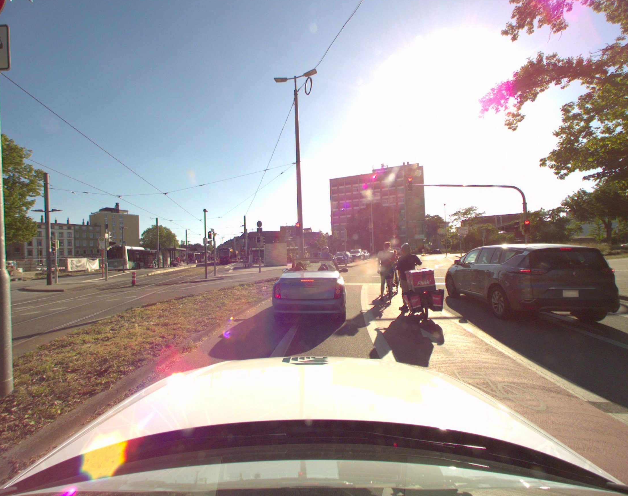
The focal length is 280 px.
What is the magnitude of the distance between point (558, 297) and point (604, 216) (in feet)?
45.6

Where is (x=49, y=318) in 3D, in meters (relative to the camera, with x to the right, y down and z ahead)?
(-7.38, 1.92, 7.34)

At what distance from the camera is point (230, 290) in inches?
396

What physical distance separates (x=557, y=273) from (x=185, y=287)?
14.4 meters

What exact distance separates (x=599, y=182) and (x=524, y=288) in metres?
13.7

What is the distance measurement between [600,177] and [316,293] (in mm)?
16469

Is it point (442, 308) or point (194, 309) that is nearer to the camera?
point (194, 309)

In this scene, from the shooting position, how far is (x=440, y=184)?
17472mm

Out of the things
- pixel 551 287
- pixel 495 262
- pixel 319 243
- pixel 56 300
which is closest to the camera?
pixel 551 287

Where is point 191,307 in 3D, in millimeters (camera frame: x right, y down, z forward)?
(-3227, 1528, 7059)

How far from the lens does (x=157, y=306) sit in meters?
7.38

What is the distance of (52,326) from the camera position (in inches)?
251

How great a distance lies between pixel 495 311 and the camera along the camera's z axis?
21.3ft

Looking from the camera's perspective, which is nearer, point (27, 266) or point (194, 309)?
point (194, 309)

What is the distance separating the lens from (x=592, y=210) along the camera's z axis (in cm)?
1518

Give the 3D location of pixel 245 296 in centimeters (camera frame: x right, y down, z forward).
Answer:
(-227, 157, 896)

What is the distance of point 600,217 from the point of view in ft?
48.7

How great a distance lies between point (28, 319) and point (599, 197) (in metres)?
23.8

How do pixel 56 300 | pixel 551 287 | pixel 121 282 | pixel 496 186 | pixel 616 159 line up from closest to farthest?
1. pixel 551 287
2. pixel 56 300
3. pixel 616 159
4. pixel 496 186
5. pixel 121 282

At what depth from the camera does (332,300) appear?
5804 millimetres

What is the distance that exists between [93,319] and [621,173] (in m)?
20.7

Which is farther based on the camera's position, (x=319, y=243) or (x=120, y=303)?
(x=319, y=243)

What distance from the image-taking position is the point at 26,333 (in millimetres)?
5778
